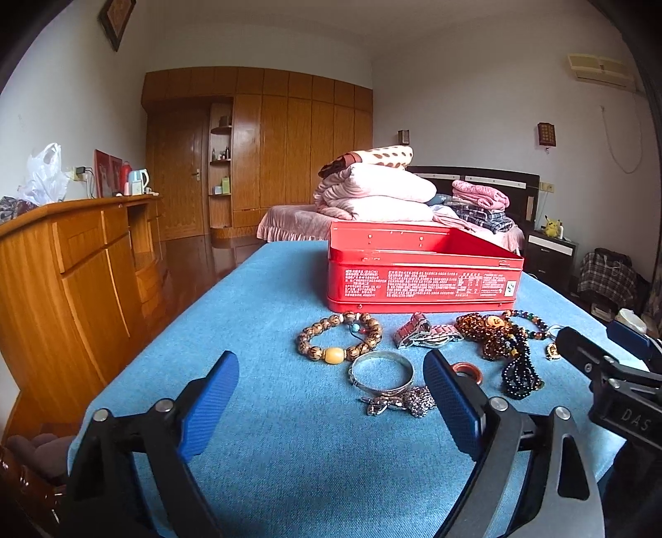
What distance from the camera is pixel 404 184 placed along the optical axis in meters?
1.344

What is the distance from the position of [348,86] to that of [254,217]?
2668mm

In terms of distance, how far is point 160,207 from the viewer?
1922 millimetres

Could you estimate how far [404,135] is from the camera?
10.324 ft

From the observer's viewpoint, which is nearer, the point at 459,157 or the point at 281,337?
the point at 281,337

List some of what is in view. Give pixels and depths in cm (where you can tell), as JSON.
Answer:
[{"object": "wooden sideboard", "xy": [62, 265]}, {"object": "red ring", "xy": [468, 370]}, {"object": "open red tin box", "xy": [422, 271], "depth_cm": 25.2}, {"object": "brown bead bracelet", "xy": [339, 337]}, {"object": "silver bangle", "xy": [382, 372]}, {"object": "metal watch", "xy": [426, 333], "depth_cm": 20.9}]

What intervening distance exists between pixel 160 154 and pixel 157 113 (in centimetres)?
69.3

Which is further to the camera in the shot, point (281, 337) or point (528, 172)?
point (528, 172)

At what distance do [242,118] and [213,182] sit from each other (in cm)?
98.6

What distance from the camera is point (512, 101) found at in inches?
65.81

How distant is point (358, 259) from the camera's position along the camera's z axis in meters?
0.249

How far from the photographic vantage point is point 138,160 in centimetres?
240.2

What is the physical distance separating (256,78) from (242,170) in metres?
1.439

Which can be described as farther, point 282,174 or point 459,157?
point 282,174

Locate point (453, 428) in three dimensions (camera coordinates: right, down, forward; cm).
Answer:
(4.3, 5.2, 7.2)

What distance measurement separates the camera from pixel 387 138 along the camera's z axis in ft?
11.484

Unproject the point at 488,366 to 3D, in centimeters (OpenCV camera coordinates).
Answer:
(13.2, 7.1, 17.7)

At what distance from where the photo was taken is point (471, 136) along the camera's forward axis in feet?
7.516
